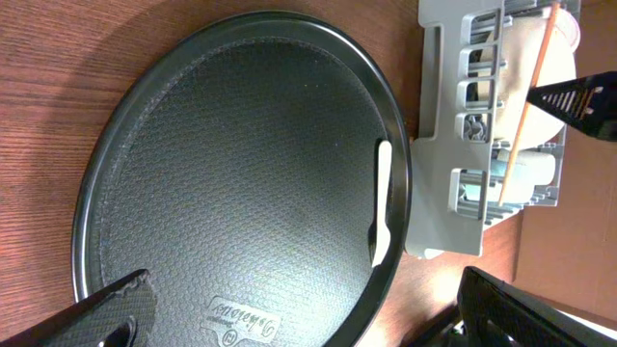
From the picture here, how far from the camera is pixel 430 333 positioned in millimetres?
543

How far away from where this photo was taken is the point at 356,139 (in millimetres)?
352

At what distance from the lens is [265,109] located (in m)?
0.268

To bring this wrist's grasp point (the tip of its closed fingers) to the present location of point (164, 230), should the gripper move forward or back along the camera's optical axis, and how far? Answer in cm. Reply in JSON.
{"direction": "forward", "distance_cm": 12.6}

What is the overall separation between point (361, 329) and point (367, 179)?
0.182m

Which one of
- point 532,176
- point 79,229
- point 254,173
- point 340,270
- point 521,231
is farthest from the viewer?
point 521,231

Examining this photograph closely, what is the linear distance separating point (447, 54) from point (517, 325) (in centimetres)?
40.5

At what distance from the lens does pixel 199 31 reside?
210 mm

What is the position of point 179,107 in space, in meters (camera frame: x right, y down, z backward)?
(-0.091, -0.047, -0.220)

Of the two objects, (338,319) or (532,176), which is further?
(532,176)

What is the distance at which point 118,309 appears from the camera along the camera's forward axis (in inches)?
3.03

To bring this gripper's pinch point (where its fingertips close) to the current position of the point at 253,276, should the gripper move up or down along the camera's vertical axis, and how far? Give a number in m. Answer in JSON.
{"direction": "down", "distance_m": 0.056}

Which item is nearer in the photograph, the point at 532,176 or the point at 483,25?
the point at 483,25

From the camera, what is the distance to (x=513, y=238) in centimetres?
85.8

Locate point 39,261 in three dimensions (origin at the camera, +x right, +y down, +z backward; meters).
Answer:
(-0.156, 0.050, -0.179)

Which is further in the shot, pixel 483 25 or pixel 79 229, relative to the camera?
pixel 483 25

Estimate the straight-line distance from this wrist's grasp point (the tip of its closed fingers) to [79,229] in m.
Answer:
0.151

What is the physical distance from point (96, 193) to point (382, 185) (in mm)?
301

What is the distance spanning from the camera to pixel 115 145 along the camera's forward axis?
184 mm

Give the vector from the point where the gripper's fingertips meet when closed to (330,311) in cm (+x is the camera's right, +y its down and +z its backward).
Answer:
(2.4, 12.1, -25.7)

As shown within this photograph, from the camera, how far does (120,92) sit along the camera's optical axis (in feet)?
0.646

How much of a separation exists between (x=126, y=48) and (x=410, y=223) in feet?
1.262

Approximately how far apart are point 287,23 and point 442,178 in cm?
27.7

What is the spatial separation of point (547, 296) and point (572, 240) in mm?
175

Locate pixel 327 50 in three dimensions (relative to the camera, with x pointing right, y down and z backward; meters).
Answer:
(0.017, -0.121, -0.303)

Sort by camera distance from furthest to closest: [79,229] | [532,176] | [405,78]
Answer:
[532,176], [405,78], [79,229]

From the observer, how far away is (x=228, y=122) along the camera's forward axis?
247 millimetres
